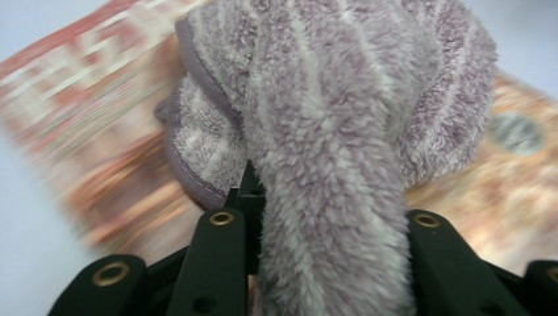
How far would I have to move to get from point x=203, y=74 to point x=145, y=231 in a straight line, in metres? Around 0.067 m.
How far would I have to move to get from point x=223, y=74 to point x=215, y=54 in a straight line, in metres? Around 0.008 m.
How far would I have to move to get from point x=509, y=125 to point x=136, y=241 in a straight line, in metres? Around 0.172 m.
